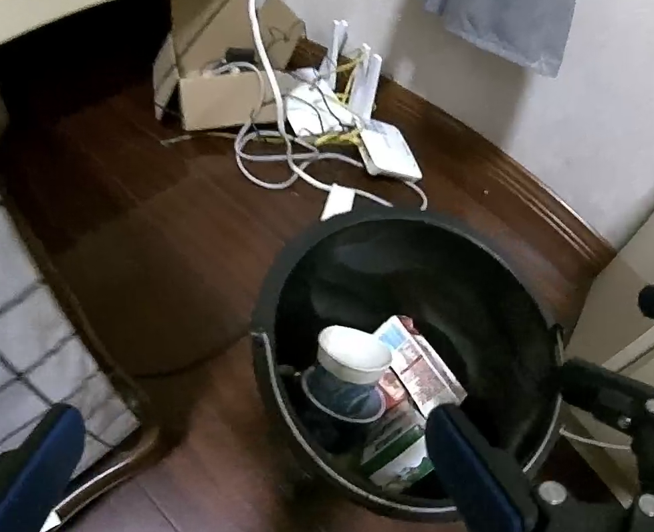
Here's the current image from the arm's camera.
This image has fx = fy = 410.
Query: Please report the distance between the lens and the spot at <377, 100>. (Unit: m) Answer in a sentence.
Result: The spot at <377, 100> appears at a camera distance of 0.853 m.
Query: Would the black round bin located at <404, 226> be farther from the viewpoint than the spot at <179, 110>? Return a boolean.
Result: false
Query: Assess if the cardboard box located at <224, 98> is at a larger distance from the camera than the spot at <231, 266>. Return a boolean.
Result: true
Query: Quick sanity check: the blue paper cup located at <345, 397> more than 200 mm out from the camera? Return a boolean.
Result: true
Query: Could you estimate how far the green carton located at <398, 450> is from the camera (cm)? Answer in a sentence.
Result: Seen from the camera, the green carton located at <398, 450> lies at a depth of 26.7 cm.
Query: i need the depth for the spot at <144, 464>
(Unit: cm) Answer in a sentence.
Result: The spot at <144, 464> is at a depth of 38.4 cm.
